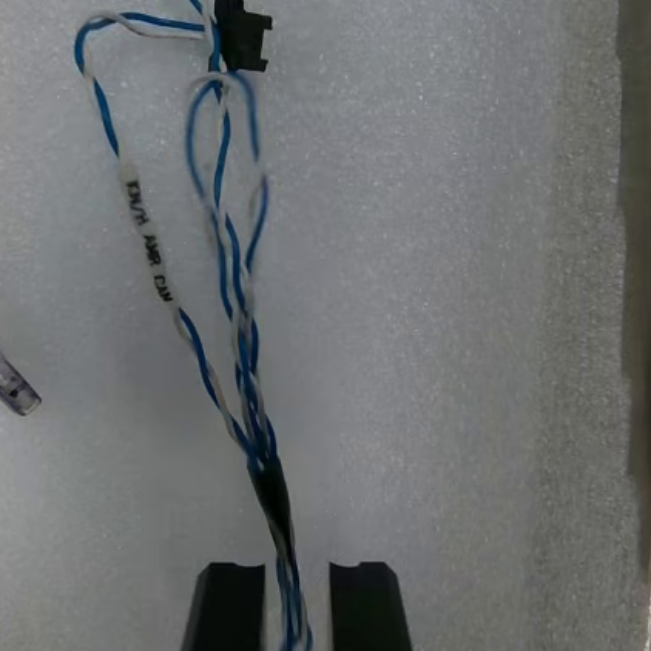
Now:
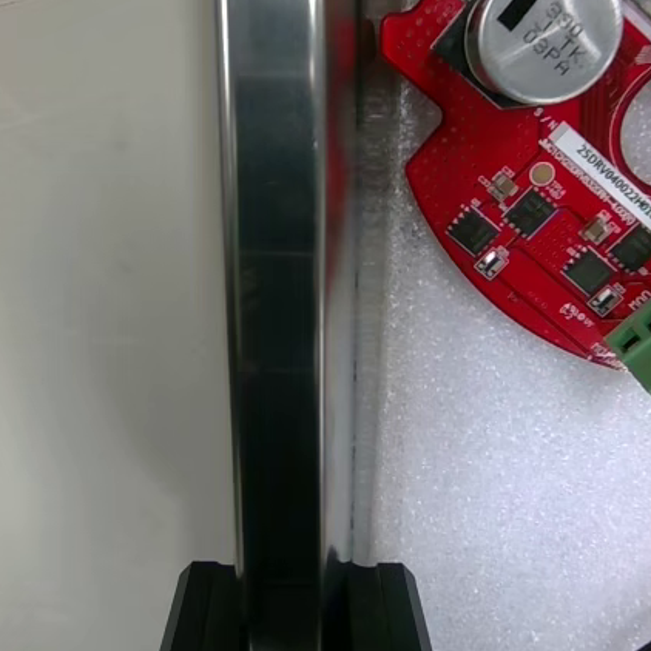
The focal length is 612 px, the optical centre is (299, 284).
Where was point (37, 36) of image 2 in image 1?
out of view
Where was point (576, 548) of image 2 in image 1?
out of view
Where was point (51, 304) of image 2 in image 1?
out of view
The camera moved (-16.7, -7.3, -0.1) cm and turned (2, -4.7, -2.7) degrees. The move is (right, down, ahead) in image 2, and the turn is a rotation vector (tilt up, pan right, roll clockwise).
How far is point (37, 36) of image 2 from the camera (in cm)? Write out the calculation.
Match in image 1: out of view, so can't triangulate
Depth ≈ 9.6 cm
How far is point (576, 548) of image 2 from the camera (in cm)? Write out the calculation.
Match in image 1: out of view, so can't triangulate
Depth ≈ 11.3 cm
